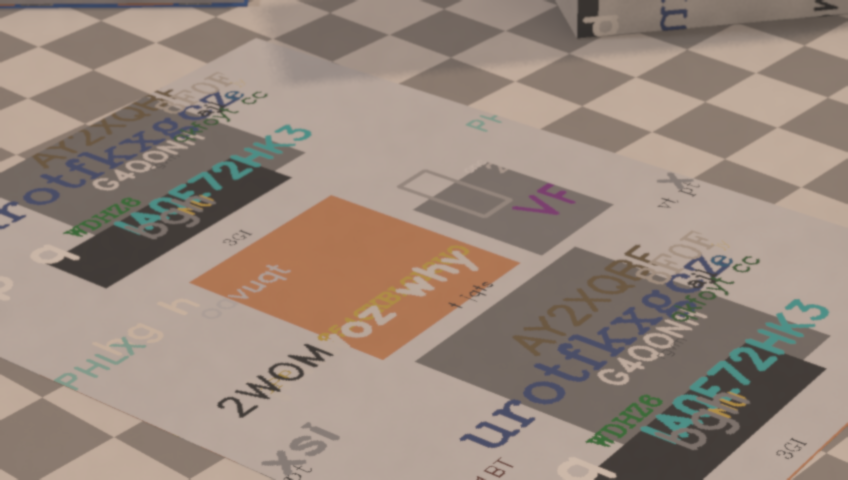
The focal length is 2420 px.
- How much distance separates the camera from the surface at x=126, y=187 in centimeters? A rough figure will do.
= 79
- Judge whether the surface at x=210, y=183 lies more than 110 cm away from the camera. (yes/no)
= no
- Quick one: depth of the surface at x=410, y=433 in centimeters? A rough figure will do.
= 66
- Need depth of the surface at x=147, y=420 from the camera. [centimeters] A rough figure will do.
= 67
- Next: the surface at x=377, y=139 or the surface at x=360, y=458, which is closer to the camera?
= surface at x=360, y=458
